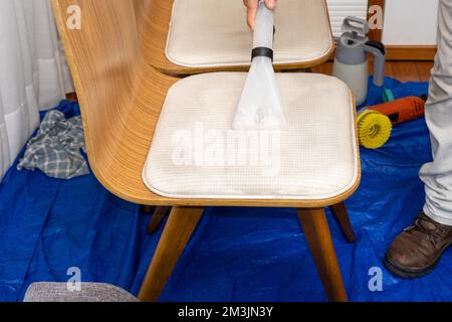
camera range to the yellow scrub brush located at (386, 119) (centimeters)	301
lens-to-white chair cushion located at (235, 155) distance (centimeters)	230
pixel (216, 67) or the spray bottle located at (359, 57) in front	pixel (216, 67)
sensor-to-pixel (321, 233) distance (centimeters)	240
